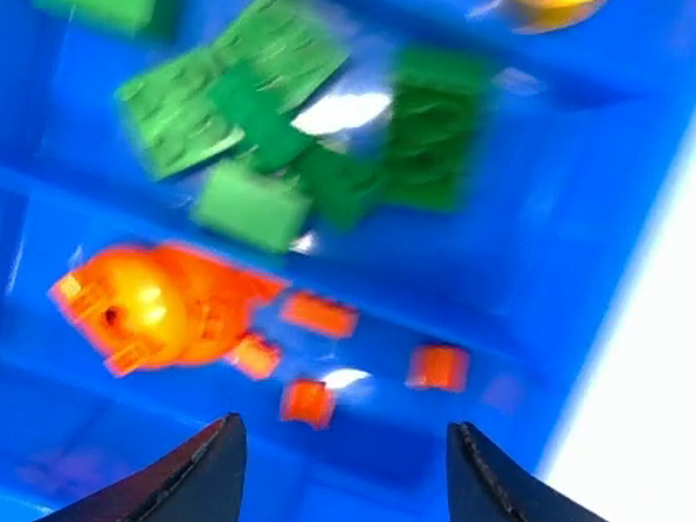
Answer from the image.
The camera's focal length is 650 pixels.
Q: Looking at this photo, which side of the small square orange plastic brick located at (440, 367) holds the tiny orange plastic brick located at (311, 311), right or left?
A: Left.
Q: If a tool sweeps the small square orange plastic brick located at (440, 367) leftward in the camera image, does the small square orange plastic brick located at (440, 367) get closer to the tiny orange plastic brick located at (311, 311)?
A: Yes.
